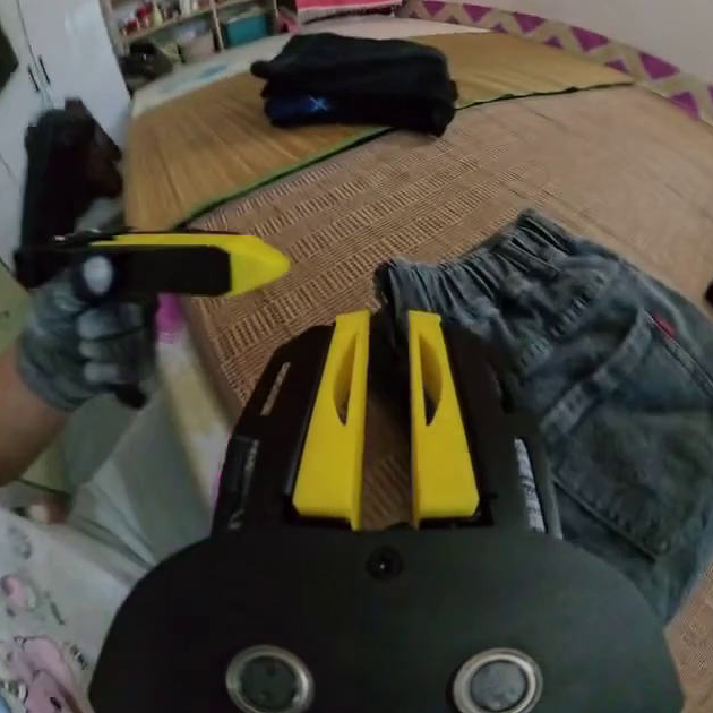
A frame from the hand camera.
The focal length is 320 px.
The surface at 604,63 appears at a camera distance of 31 inches.
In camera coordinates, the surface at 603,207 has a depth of 12 inches.
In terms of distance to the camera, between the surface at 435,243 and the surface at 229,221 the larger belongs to the surface at 229,221.
